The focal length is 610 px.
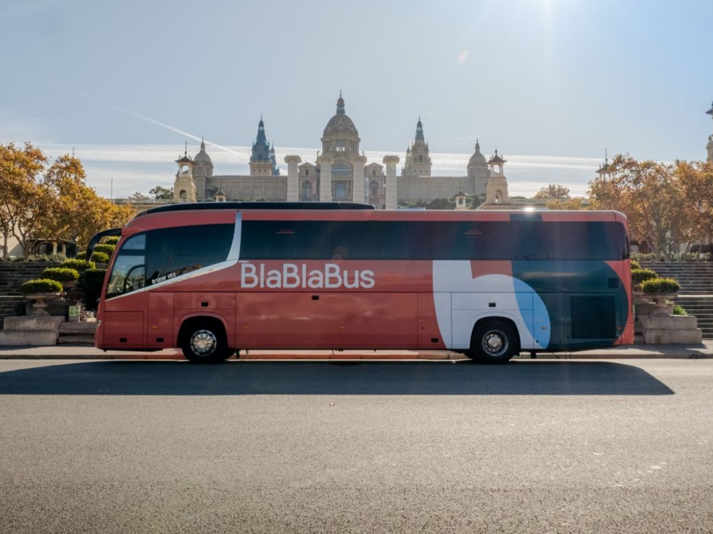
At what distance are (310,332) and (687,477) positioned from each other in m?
8.76

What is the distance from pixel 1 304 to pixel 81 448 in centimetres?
1742

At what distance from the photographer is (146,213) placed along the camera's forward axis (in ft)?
43.9

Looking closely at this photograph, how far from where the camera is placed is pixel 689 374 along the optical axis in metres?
11.1

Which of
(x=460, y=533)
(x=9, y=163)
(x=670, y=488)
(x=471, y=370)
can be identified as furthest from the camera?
(x=9, y=163)

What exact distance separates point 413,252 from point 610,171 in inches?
1442

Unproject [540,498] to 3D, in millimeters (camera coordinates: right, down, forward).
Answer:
(1364, 1718, 4490)

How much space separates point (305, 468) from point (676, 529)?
2825 millimetres

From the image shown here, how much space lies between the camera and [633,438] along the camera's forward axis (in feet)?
20.6

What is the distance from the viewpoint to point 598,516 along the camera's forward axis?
4.18 m

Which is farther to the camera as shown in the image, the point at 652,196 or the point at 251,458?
the point at 652,196

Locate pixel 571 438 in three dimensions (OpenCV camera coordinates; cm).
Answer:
(223, 178, 629)

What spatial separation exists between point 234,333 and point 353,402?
5.29 m

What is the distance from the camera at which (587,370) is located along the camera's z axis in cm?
1188

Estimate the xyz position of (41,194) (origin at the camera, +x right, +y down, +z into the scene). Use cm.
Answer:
(-2053, -472, 3936)

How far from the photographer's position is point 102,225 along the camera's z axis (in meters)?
46.1

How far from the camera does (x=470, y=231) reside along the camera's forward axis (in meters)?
13.1

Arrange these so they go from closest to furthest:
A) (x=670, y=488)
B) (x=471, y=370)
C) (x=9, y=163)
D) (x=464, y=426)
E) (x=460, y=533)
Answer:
(x=460, y=533) → (x=670, y=488) → (x=464, y=426) → (x=471, y=370) → (x=9, y=163)

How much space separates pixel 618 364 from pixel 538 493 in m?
9.40

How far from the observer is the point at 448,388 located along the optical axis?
950cm

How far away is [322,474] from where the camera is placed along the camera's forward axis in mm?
5054

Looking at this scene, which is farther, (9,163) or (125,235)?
(9,163)
